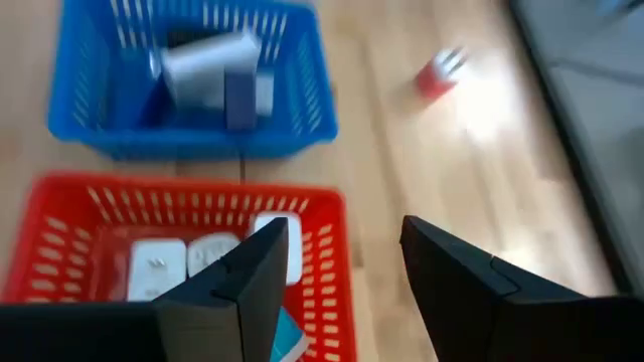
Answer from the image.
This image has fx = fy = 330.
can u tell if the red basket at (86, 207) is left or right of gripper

Pretty sure it's left.

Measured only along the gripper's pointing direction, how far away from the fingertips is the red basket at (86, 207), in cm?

Roughly 6.0 centimeters ahead of the tips.

